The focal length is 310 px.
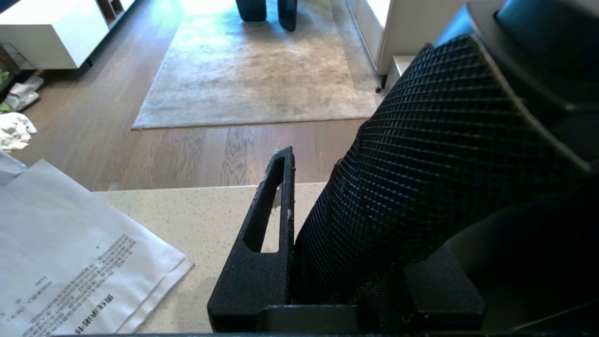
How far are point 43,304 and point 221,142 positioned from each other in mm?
1456

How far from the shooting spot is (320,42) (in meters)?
2.510

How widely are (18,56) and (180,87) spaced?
106.3 centimetres

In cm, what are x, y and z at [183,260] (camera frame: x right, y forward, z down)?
(-14.8, 38.7, 11.8)

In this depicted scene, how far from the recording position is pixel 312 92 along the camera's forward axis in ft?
6.729

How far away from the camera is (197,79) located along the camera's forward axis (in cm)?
216.9

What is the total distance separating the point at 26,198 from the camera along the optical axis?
1.432 feet

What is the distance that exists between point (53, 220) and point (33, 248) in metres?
0.042

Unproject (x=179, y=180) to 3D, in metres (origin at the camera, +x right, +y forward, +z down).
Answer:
(-0.620, 1.576, 0.057)

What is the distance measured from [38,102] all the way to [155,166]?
1121 millimetres

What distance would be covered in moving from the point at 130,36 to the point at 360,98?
208.8cm

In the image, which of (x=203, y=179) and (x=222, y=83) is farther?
(x=222, y=83)

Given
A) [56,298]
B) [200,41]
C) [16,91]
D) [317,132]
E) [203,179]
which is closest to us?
[56,298]

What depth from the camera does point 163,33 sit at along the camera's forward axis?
2629 mm

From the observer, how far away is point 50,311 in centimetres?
34.7

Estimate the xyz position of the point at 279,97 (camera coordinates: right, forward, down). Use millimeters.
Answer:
(-120, 2029, -494)

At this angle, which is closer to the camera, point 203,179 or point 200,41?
point 203,179

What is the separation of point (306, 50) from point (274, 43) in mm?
287

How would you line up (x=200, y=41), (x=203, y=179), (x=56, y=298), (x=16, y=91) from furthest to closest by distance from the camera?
(x=200, y=41), (x=16, y=91), (x=203, y=179), (x=56, y=298)

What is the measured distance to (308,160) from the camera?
1658 millimetres

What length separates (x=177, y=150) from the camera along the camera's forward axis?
1720mm

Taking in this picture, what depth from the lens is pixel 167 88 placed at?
2.103m

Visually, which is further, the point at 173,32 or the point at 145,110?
the point at 173,32
